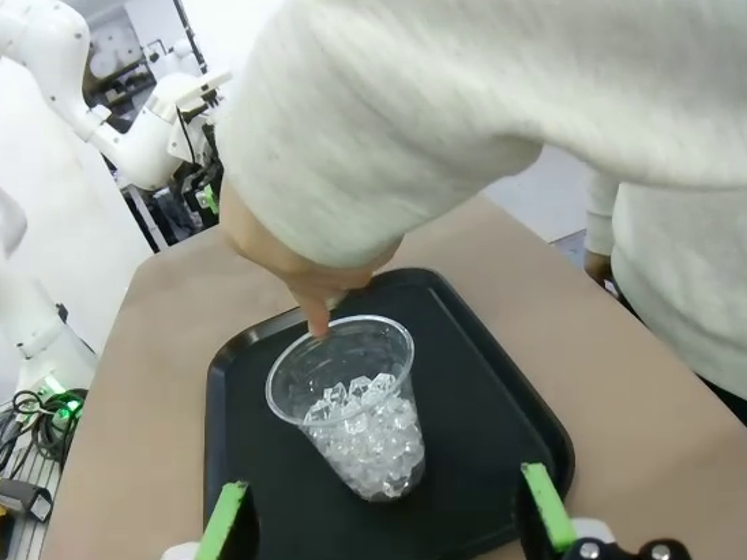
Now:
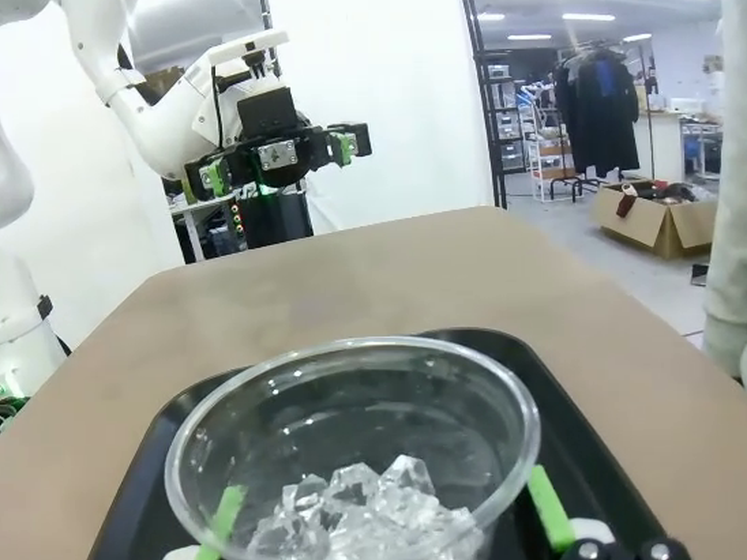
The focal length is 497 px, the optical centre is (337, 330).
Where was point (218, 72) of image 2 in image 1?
[183, 109]
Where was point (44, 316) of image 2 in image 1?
[64, 321]
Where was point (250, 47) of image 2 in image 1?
[204, 88]
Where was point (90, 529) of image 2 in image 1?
[194, 448]
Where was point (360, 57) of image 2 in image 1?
[266, 11]
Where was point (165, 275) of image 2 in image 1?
[151, 263]
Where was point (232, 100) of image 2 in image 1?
[196, 125]
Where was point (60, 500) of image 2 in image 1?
[162, 440]
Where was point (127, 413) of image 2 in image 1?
[182, 373]
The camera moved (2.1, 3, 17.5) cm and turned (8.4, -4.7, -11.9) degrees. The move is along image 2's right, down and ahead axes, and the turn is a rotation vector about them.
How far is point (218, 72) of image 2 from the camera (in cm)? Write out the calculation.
In image 1: (183, 109)
Lens distortion: too large to triangulate
Depth ≈ 42.0 cm
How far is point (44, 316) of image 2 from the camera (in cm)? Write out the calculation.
In image 1: (64, 321)
Lens distortion: too large to triangulate
Depth ≈ 65.2 cm
